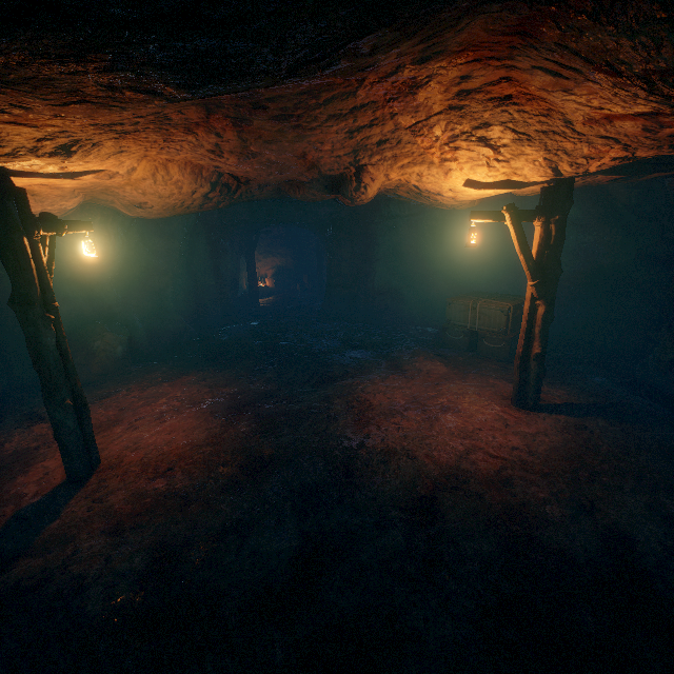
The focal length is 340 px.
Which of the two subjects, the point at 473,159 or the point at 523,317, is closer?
the point at 473,159

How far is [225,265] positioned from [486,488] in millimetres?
14799

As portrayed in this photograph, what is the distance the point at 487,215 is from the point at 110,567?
8.06 m

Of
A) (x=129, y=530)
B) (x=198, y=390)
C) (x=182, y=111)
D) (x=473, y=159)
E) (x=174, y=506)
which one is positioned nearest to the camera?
(x=182, y=111)

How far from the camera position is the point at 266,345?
12320mm

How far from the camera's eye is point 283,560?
418cm

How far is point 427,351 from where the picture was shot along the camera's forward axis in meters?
11.0

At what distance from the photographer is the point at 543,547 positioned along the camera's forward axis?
432 centimetres

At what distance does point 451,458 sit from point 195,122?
660cm

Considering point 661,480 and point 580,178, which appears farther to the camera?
point 580,178

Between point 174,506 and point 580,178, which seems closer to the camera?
point 174,506

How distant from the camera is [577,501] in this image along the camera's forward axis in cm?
495

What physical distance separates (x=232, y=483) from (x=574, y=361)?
32.8ft

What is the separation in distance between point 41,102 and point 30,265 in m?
3.26

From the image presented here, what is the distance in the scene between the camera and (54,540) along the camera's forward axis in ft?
14.9

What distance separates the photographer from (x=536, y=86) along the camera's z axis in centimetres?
345

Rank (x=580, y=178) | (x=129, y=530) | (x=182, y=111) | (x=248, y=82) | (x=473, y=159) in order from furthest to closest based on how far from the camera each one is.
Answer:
(x=580, y=178), (x=473, y=159), (x=129, y=530), (x=182, y=111), (x=248, y=82)

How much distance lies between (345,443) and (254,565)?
105 inches

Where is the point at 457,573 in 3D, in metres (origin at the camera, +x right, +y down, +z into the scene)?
(1.39, 2.73, 3.90)

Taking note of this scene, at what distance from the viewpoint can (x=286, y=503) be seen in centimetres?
504

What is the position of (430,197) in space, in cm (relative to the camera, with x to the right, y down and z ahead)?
(229, -343, 828)

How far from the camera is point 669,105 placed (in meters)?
2.45

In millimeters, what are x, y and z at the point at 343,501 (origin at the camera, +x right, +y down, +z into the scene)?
(104, 2493, 5098)
